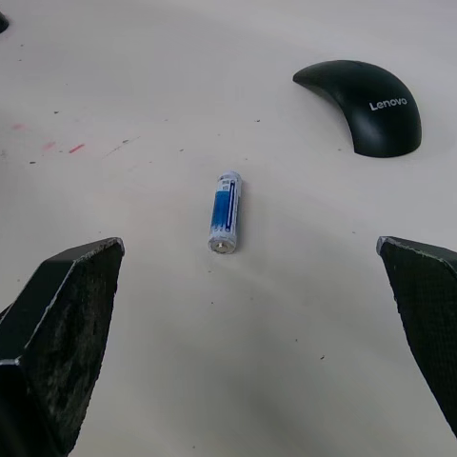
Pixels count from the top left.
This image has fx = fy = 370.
1. will need to grip the battery, how wide is it
(Unit: millimetres)
about 13 mm
2. Where along the depth axis is the battery, counting from the camera? (Unit: millimetres)
about 188 mm
